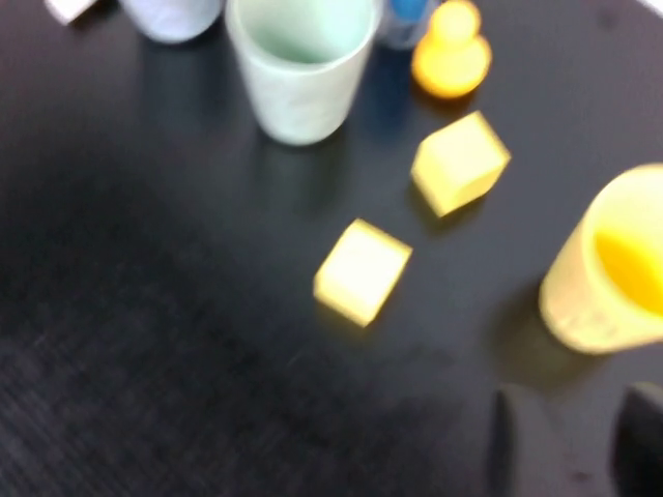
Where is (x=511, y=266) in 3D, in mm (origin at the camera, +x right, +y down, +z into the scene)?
(113, 6, 376)

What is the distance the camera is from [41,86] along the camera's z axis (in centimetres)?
40.7

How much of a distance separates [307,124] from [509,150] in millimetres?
134

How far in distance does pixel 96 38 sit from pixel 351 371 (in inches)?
10.95

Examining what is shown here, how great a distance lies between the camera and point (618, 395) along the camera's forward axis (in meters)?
0.352

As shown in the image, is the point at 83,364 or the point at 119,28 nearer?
the point at 83,364

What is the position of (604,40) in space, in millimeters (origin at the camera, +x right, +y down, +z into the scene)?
(197, -151, 443)

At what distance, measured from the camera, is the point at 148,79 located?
41.3 cm

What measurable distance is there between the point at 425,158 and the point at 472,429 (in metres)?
0.156

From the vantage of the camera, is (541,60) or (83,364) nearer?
(83,364)

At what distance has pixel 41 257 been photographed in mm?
364

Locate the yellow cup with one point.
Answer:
[607,273]

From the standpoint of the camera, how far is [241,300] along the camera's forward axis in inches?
14.18

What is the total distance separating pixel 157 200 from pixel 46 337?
100 millimetres

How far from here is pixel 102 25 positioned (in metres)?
0.427

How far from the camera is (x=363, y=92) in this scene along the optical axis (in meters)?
0.417

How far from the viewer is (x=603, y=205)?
31.2 cm
